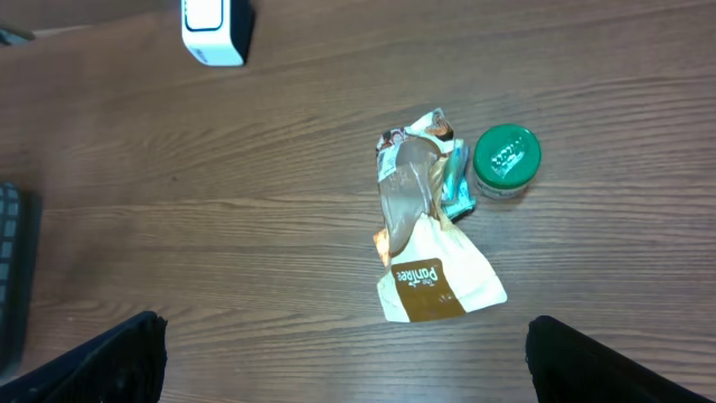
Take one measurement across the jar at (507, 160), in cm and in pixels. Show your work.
Physical size: about 6.4 cm
Endpoints: (473, 160), (540, 160)
Size in pixels = 540 - 473 = 67 px
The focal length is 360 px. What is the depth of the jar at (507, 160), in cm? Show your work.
Depth = focal length * physical size / size in pixels = 360 * 6.4 / 67 = 34.4 cm
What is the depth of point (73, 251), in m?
0.63
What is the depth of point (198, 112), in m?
0.60
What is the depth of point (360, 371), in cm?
45.3
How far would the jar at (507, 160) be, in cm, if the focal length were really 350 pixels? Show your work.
Depth = focal length * physical size / size in pixels = 350 * 6.4 / 67 = 33.4 cm
